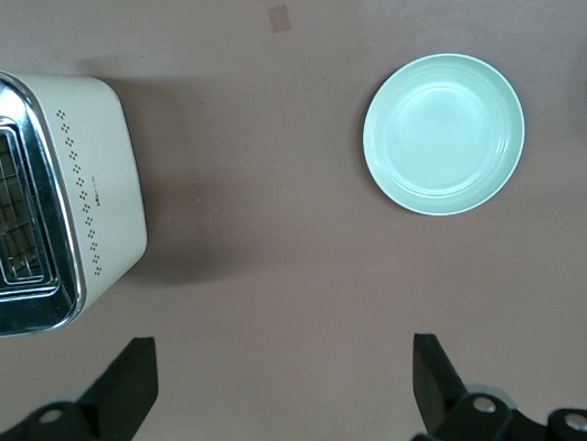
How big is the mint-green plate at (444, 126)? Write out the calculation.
Real size ~ 20.0 cm
Edge pixels: (443, 54), (443, 214)
Apparent size = 214 - 54 = 160 px
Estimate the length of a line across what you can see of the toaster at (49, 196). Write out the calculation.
Real size ~ 24.5 cm
Edge pixels: (49, 75), (49, 329)
Apparent size = 329 - 75 = 254 px
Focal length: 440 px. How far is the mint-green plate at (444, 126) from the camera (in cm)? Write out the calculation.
Distance = focal length * real size / apparent size = 440 * 20.0 / 160 = 55.0 cm
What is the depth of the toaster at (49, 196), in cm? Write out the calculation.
Distance = focal length * real size / apparent size = 440 * 24.5 / 254 = 42.4 cm
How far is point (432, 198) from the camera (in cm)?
56.1
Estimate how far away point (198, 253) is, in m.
0.59
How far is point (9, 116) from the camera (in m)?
0.37
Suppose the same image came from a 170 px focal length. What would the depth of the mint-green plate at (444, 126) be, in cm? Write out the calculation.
Distance = focal length * real size / apparent size = 170 * 20.0 / 160 = 21.2 cm
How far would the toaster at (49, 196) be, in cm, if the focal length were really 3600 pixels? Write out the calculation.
Distance = focal length * real size / apparent size = 3600 * 24.5 / 254 = 347.2 cm
